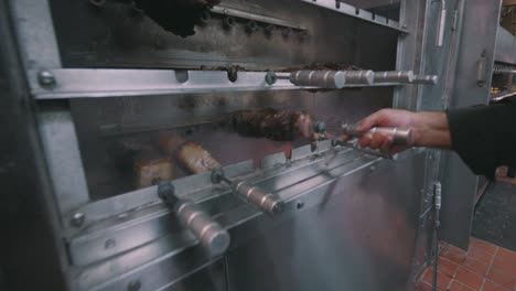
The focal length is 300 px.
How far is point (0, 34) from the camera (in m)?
0.570
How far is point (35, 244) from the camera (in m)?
0.643
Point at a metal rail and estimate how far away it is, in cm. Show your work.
Location: (152, 82)
Edges: (30, 82), (400, 82)
Apparent span = 400 - 30 = 370 px
Actual span ~ 85.0 cm
Depth = focal length * actual span / apparent span = 300 * 85.0 / 370 = 68.9 cm
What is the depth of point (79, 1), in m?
0.940
